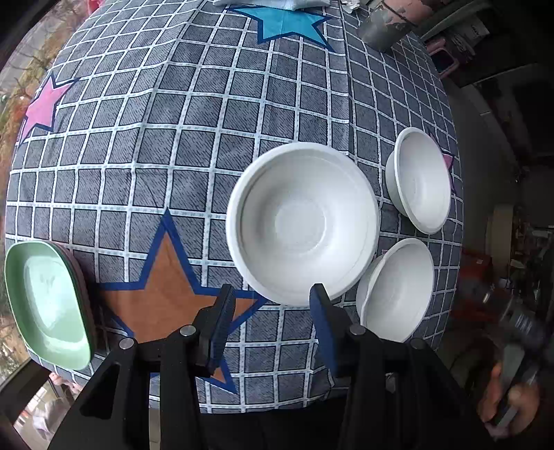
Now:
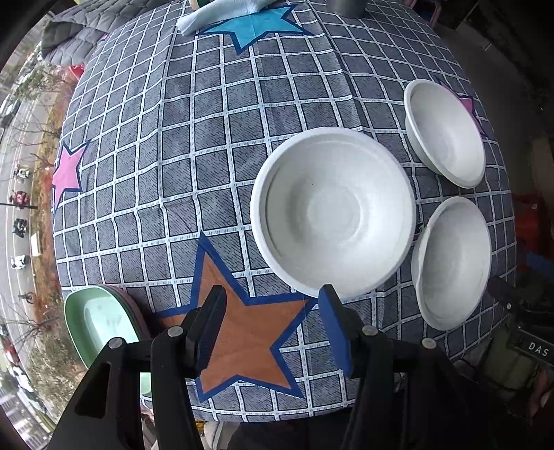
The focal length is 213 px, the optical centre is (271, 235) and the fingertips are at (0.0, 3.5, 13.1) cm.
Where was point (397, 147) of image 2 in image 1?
[372, 180]
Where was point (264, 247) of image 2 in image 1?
[234, 241]
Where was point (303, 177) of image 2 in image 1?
[283, 183]
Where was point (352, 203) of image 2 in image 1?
[319, 219]
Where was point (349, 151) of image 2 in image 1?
[333, 172]
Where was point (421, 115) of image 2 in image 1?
[403, 158]
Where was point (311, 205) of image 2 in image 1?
[281, 211]
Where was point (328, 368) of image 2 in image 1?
[264, 368]
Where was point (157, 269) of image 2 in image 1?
[111, 237]
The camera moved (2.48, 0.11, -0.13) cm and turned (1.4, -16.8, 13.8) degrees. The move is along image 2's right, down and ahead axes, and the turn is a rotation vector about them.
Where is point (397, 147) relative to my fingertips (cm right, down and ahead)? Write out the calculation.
Same point in image 1: (372, 180)
Lens distortion: too large to triangulate
Depth by eye ≈ 19.2 cm
Right of the camera ≈ 13.9 cm
Down from the camera ≈ -9.8 cm
From the fingertips = (right, down, depth) - fingertips = (13.9, -9.8, 19.2) - (0.0, 3.5, 13.1) = (13.9, -13.3, 6.1) cm
Between the fingers? no
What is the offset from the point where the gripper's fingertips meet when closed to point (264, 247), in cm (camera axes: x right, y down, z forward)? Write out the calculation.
Same point in image 1: (234, 241)
Lens distortion: small
Corrected for the turn = (234, 241) rotated by (-1.4, 16.8, -13.8) degrees = (299, 247)
Parallax in x = 299 - 264 = 35 px
Pixels from centre = 299 - 271 = 28 px
Depth = (focal length · move right - pixels from centre · move ahead) / parallax = (213 · 2.48 - 28 · (-0.13)) / 35 = (528.24 - (-3.64)) / 35 = 531.88 / 35 = 15.2 cm
Right of the camera = (x - centre x) · depth / focal length = (264 - 271) · 15.2 / 213 = -0.5 cm
Down from the camera = (y - centre y) · depth / focal length = (247 - 235) · 15.2 / 213 = 0.9 cm
From the fingertips = (right, down, depth) - fingertips = (-0.5, 0.9, 15.2) - (0.0, 3.5, 13.1) = (-0.5, -2.6, 2.1) cm
Between the fingers? no
